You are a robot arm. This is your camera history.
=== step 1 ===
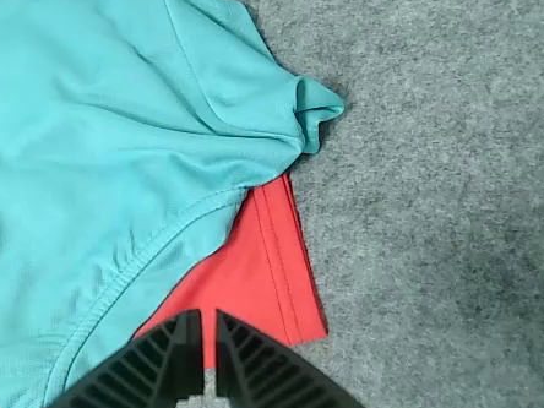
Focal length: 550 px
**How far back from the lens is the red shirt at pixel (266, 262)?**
26.5 centimetres.

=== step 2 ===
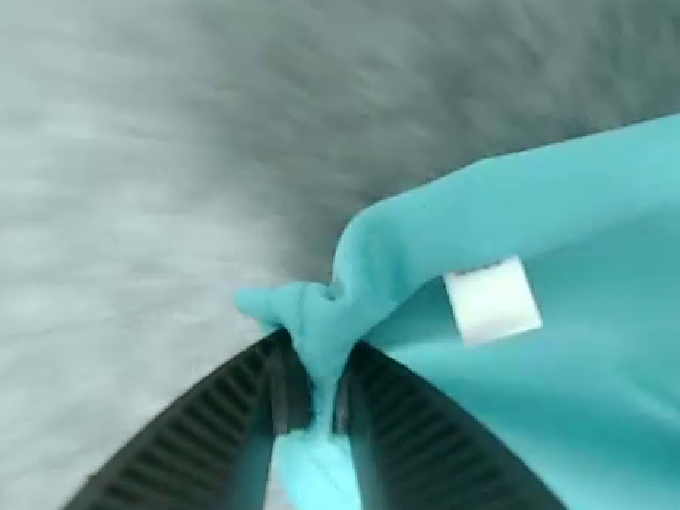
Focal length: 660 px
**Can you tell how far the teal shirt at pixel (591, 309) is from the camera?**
13.4 centimetres.

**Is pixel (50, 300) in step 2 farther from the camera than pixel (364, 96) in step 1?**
Nope.

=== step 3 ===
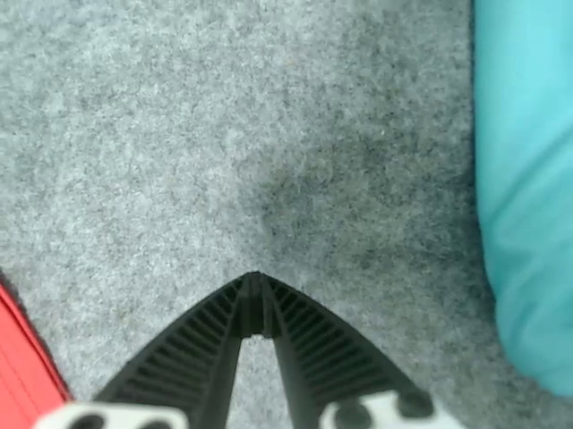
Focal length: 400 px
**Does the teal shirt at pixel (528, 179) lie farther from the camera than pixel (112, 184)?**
Nope.

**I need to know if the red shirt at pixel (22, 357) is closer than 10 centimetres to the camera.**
Nope.

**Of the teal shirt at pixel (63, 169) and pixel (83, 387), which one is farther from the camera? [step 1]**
The teal shirt at pixel (63, 169).

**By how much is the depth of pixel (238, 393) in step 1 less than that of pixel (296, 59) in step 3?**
3.8 centimetres.

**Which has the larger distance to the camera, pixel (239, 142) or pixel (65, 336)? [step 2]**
Pixel (65, 336).

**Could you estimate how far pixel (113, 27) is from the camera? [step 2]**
13.9 centimetres.

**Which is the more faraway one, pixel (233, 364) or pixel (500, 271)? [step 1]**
Pixel (500, 271).

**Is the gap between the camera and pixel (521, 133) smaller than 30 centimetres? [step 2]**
Yep.

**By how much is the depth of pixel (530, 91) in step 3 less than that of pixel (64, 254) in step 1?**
15.3 centimetres.

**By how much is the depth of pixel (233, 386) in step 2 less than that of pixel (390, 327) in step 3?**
3.4 centimetres.

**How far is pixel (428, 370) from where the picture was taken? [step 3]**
14.6 centimetres.

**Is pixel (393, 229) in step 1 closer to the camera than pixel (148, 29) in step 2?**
Nope.

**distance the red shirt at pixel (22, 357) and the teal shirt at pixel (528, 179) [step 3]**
18.7 centimetres.

